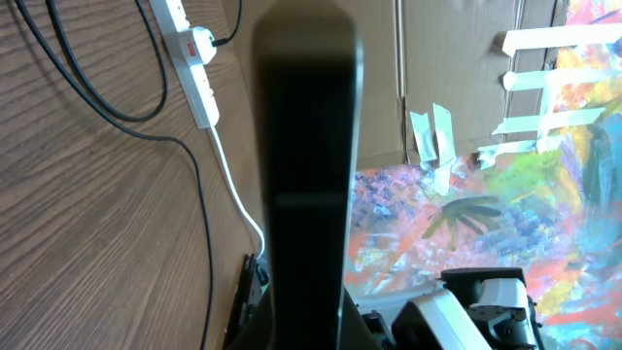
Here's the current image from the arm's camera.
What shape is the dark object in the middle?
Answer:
It is long and narrow, with a rounded top end.
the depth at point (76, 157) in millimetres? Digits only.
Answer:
266
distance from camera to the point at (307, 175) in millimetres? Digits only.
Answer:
50
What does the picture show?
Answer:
A tilted view of a wood-grain surface with black cables and a white power strip, beside taped cardboard and a colourful painted backdrop, with a dark blurry object close to the camera and robotic-looking equipment at the bottom.
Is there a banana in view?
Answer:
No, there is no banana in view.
